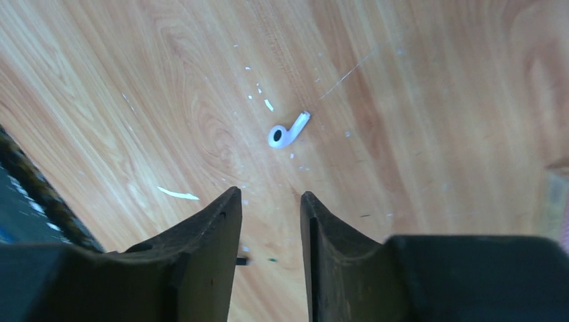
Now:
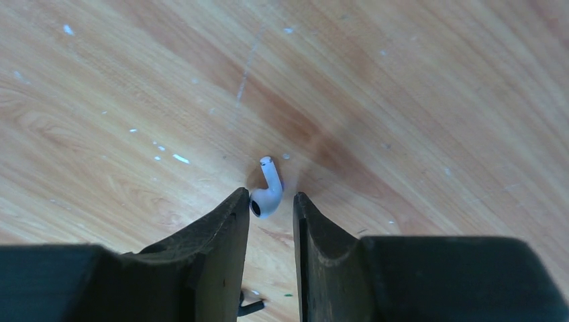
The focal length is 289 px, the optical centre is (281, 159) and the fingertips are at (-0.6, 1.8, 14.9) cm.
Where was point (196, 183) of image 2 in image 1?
[266, 130]
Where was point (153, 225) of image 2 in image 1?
[201, 152]
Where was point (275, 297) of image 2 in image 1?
[259, 259]
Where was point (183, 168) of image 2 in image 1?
[264, 113]
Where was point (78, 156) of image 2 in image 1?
[184, 69]
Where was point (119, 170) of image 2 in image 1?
[210, 94]
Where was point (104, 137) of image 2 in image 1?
[218, 62]
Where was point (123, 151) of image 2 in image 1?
[226, 80]
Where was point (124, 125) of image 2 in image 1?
[243, 61]
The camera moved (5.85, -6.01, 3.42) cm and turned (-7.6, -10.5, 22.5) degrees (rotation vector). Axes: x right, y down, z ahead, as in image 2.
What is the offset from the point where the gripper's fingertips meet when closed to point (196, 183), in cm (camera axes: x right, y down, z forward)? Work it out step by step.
Match in image 1: (266, 130)
Lens distortion: small
Without the rotation = (266, 130) rotated by (7.6, 10.5, -22.5) degrees = (300, 89)
Disparity in x = 300 - 196 = 104 px
Pixels from centre = 300 - 281 = 19 px
Depth = (focal length · move right - pixels from centre · move ahead) / disparity = (289 · 5.85 - 19 · 3.42) / 104 = (1690.65 - 64.98) / 104 = 1625.67 / 104 = 15.6 cm
Right of the camera = (x - centre x) · depth / focal length = (196 - 281) · 15.6 / 289 = -4.6 cm
Down from the camera = (y - centre y) · depth / focal length = (183 - 159) · 15.6 / 289 = 1.3 cm
From the fingertips = (right, down, depth) - fingertips = (-4.6, 1.3, 15.6) - (-0.6, 1.8, 14.9) = (-4.0, -0.5, 0.7) cm
Would the fingertips close on that exact spot? maybe
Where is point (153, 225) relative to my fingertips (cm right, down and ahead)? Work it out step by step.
Match in image 1: (201, 152)
Lens distortion: small
Without the rotation = (201, 152) rotated by (7.6, 10.5, -22.5) degrees = (250, 135)
Disparity in x = 250 - 153 = 97 px
Pixels from centre = 250 - 281 = -31 px
Depth = (focal length · move right - pixels from centre · move ahead) / disparity = (289 · 5.85 - (-31) · 3.42) / 97 = (1690.65 - (-106.02)) / 97 = 1796.67 / 97 = 18.5 cm
Right of the camera = (x - centre x) · depth / focal length = (153 - 281) · 18.5 / 289 = -8.2 cm
Down from the camera = (y - centre y) · depth / focal length = (225 - 159) · 18.5 / 289 = 4.2 cm
From the fingertips = (right, down, depth) - fingertips = (-8.2, 4.2, 18.5) - (-0.6, 1.8, 14.9) = (-7.6, 2.4, 3.6) cm
Would the fingertips close on that exact spot? no
